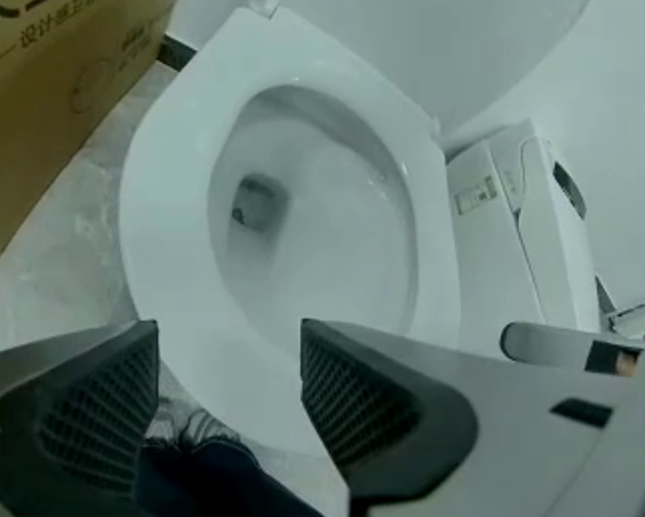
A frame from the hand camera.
what depth is point <121, 139> at
Around 51.9 cm

what depth is point <317, 187> at
Around 47.6 cm

what depth is point <183, 209> at
Around 18.1 cm

what depth is point <507, 119> at
Around 76.4 cm

what depth is point <35, 193> at
Around 35.7 cm

what depth is point <365, 219> at
Around 44.0 cm

